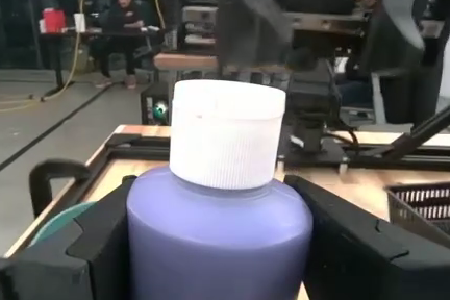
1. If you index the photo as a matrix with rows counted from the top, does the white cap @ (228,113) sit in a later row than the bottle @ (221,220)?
No.
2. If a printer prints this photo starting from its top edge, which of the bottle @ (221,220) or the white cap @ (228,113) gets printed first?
The white cap.
